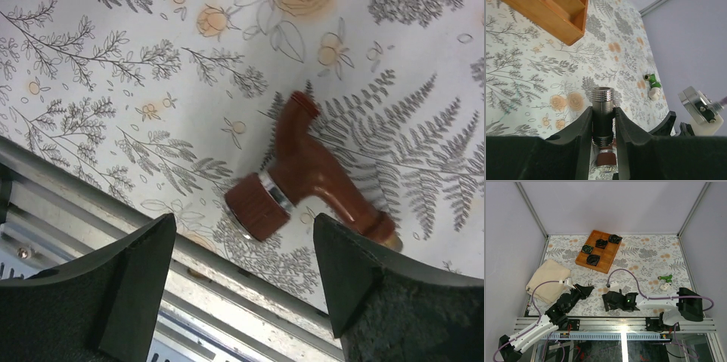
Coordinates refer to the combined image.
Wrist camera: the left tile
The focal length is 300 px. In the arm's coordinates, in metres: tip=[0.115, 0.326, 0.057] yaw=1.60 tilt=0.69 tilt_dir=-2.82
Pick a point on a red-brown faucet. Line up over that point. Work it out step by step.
Red-brown faucet: at (310, 177)
Spot straight below the gripper: (250, 211)
Offset right in the image: about 0.032 m
Offset up in the image: about 0.017 m
Image right, in the arm's axes = (cos(yaw), sin(yaw)) = (cos(1.60), sin(1.60)) = (-0.029, 1.000)
Image up, in the arm's axes = (-sin(yaw), cos(yaw)) = (-1.000, -0.029)
Move = offset right * image right + offset up * image up = 0.032 * (-0.029, 1.000) + 0.017 * (-1.000, -0.029) = (-0.018, 0.032) m
Target = tip + move = (0.115, 0.326) + (-0.018, 0.032) = (0.097, 0.358) m
Length of the move = sqrt((-0.018)^2 + 0.032^2) = 0.037 m
Lined up to begin with (within 0.02 m)? 0.037 >= 0.02, so no
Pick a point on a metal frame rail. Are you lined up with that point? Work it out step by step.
Metal frame rail: at (228, 303)
Spot straight below the gripper: (250, 211)
Offset right in the image: about -0.026 m
Offset up in the image: about -0.086 m
Image right, in the arm's axes = (cos(yaw), sin(yaw)) = (cos(1.60), sin(1.60)) = (-0.029, 1.000)
Image up, in the arm's axes = (-sin(yaw), cos(yaw)) = (-1.000, -0.029)
Move = offset right * image right + offset up * image up = -0.026 * (-0.029, 1.000) + (-0.086) * (-1.000, -0.029) = (0.087, -0.024) m
Target = tip + move = (0.115, 0.326) + (0.087, -0.024) = (0.202, 0.302) m
Length of the move = sqrt(0.087^2 + (-0.024)^2) = 0.090 m
Lined up (within 0.02 m)? 0.090 >= 0.02, so no
